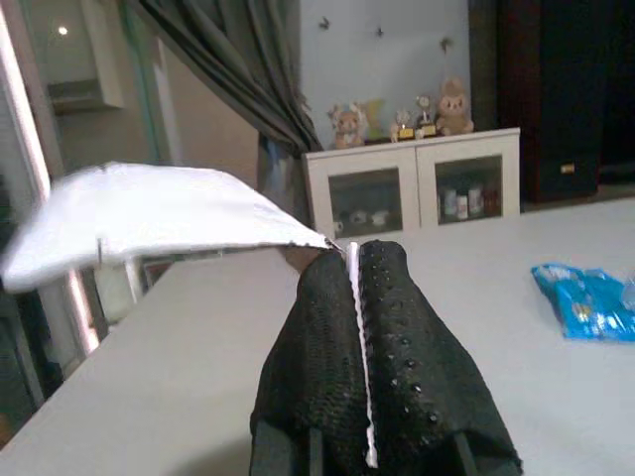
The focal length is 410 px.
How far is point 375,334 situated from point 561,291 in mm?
431

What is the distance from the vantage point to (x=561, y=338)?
382 millimetres

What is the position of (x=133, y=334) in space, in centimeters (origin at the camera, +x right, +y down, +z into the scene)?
(-24.8, 12.8, 53.3)

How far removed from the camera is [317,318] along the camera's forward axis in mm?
70

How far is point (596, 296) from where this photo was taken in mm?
404

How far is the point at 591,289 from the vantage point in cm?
41.7

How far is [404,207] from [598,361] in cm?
104.0

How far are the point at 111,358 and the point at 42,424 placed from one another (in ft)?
0.36

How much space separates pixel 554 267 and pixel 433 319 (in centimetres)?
50.4

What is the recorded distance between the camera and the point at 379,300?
2.86 inches

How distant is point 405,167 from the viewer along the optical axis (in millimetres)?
1322

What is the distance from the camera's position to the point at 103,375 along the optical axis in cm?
44.1

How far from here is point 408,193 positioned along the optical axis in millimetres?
1345

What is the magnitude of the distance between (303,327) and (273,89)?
1560 mm

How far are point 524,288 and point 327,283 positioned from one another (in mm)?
492

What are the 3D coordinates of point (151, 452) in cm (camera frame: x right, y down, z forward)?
(-13.2, 16.7, 31.4)

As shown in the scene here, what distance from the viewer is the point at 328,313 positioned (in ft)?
0.23

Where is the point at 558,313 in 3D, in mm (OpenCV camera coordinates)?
(252, 80, 428)
